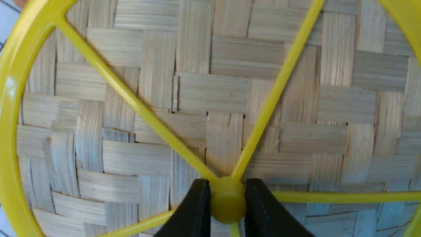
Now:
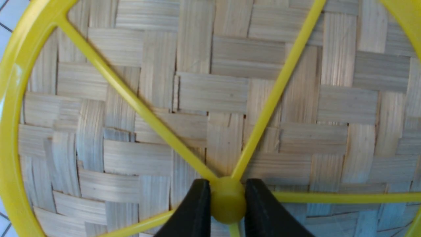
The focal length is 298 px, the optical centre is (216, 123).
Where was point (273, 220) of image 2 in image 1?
on the gripper
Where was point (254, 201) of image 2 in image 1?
on the gripper
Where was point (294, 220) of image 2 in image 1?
on the gripper
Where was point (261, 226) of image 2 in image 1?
on the gripper
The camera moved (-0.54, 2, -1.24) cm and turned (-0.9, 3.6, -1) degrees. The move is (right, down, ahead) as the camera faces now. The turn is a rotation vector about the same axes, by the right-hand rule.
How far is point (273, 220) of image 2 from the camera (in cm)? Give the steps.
Same point in image 1: it moves with the camera, so can't triangulate
Estimated depth ≈ 8.4 cm
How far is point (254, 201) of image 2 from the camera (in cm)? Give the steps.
Same point in image 1: it moves with the camera, so can't triangulate
Estimated depth ≈ 9.7 cm
